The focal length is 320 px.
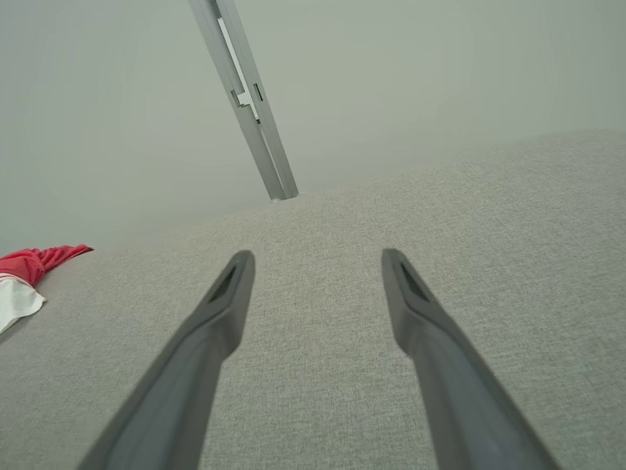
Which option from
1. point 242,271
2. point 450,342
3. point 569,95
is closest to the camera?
point 450,342

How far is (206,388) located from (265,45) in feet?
2.271

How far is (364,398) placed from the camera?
19.7cm

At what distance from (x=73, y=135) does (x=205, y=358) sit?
0.900 m

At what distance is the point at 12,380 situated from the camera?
0.298 m

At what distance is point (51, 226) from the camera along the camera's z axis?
0.882m

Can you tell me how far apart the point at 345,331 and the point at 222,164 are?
633mm

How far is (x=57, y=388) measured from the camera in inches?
10.67

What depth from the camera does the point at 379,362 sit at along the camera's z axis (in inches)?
8.36

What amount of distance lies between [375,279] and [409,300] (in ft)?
0.624

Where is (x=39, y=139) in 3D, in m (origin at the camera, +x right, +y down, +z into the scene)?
(-0.662, -0.232, 0.744)

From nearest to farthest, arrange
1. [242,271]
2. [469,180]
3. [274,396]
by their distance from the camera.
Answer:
1. [242,271]
2. [274,396]
3. [469,180]

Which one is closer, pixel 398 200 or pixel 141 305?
pixel 141 305

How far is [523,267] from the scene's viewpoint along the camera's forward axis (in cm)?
24.4

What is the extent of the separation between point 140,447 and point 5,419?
1.117ft

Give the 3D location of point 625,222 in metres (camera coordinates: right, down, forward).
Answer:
(0.253, -0.010, 0.256)

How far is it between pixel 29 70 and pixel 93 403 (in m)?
0.780

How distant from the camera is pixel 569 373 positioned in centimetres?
17.8

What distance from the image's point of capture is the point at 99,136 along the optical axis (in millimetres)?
739

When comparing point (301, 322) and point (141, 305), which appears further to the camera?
point (141, 305)

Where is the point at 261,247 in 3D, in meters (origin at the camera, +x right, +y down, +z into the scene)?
(-0.058, 0.015, 0.364)

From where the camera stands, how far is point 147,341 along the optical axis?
28.7 centimetres

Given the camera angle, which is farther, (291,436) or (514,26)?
(514,26)
